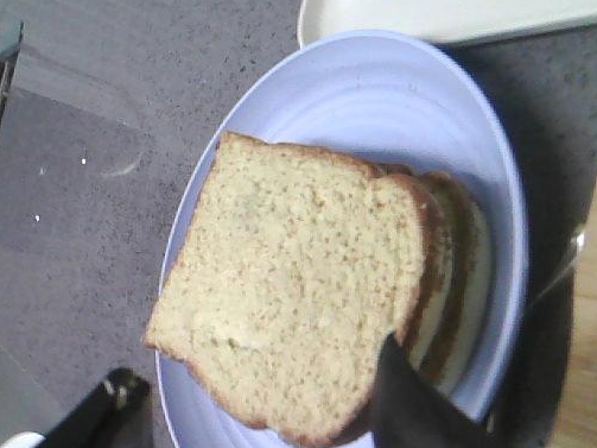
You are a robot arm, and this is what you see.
Quick one: is the bread near column 297, row 296 leftward of the tool tip? Answer: No
How much distance separates the camera from the bread near column 297, row 296? Answer in centimetres. Answer: 22.3cm
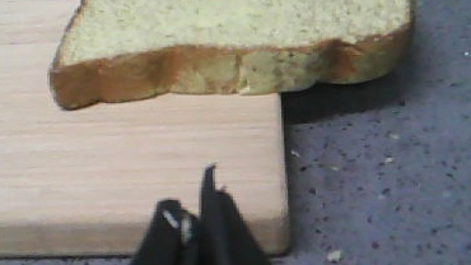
Quick one: is the bread near column 233, row 14 leftward of the tool tip? Answer: No
How much distance separates the camera from the bread near column 233, row 14? Answer in centimetres. Answer: 25.4cm
